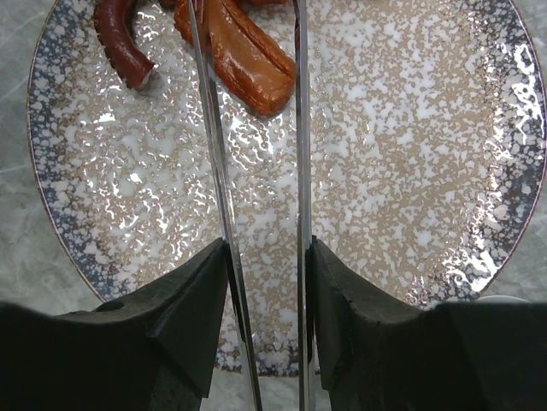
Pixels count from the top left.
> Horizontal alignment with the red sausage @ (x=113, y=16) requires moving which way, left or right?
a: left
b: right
a
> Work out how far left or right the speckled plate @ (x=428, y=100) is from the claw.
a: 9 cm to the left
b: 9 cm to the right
b
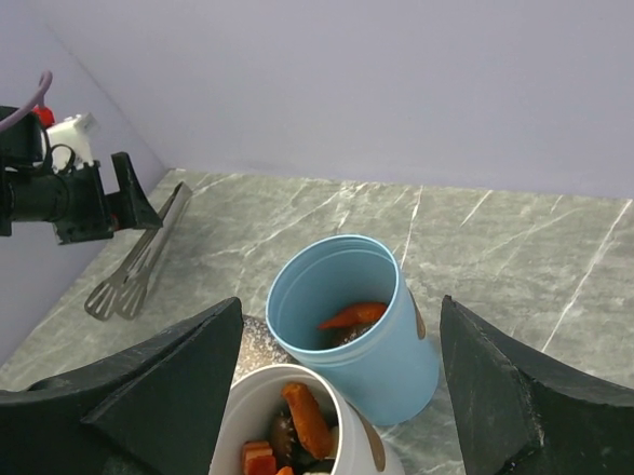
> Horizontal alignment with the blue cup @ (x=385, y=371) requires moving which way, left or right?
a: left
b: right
b
